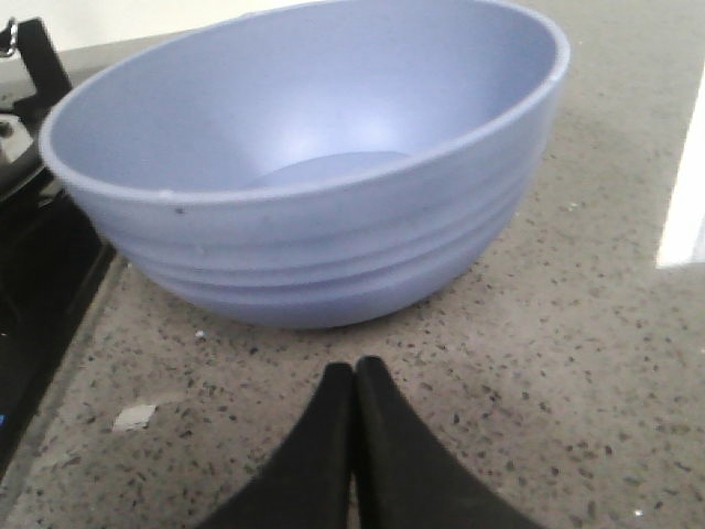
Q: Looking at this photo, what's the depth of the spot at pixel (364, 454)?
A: 3.6 inches
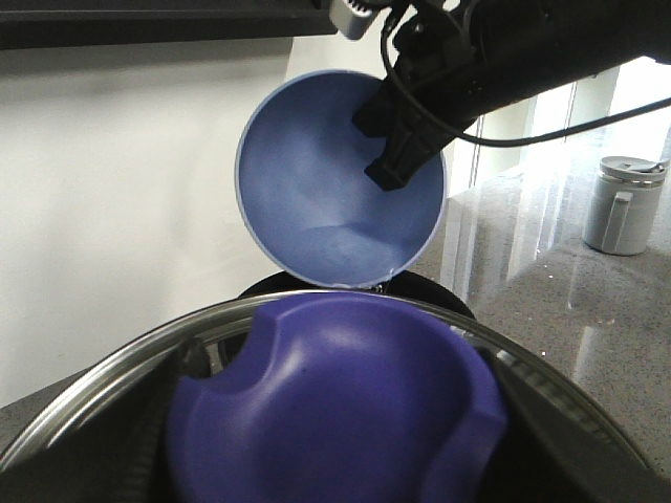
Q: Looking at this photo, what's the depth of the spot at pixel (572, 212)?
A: 35.0 inches
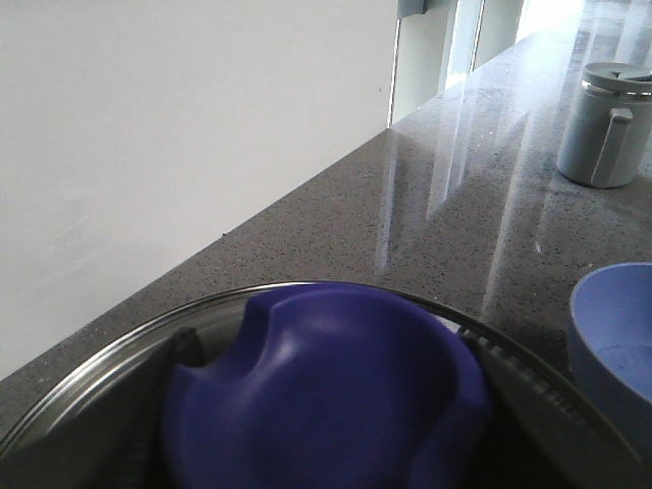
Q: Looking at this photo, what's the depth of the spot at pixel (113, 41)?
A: 12.8 inches
